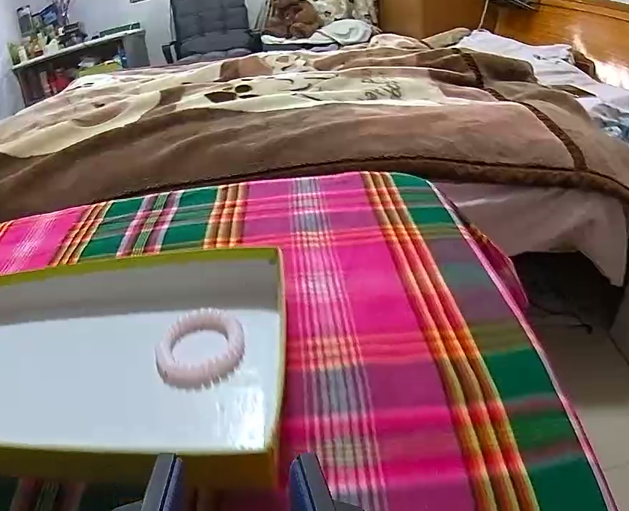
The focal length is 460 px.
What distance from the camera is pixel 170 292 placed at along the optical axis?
0.291 meters

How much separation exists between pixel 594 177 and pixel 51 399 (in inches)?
35.12

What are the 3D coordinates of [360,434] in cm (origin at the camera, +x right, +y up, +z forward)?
(2.3, -8.2, 20.3)

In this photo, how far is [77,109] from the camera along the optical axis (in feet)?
3.525

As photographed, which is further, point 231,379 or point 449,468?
point 231,379

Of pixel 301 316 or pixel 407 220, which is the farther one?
pixel 407 220

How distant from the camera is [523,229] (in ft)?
2.541

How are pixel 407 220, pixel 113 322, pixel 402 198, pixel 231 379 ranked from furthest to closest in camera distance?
pixel 402 198
pixel 407 220
pixel 113 322
pixel 231 379

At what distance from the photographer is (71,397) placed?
0.727 ft

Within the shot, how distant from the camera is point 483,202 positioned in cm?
74.6

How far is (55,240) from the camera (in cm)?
39.4

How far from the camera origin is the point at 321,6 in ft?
8.502

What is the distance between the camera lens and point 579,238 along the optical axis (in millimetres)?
782

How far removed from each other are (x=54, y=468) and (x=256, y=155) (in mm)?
652

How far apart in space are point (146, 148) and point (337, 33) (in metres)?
2.068

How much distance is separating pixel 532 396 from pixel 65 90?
1700 millimetres

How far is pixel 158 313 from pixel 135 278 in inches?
1.16

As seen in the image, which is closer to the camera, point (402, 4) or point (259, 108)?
point (259, 108)

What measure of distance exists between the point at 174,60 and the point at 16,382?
264.8 cm

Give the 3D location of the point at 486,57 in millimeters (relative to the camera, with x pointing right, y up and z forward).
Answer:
(540, 623, 1256)

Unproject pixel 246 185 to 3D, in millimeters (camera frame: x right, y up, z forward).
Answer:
(-66, 71, 459)

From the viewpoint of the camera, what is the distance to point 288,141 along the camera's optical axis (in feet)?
2.579

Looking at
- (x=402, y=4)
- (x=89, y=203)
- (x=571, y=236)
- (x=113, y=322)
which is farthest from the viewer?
(x=402, y=4)
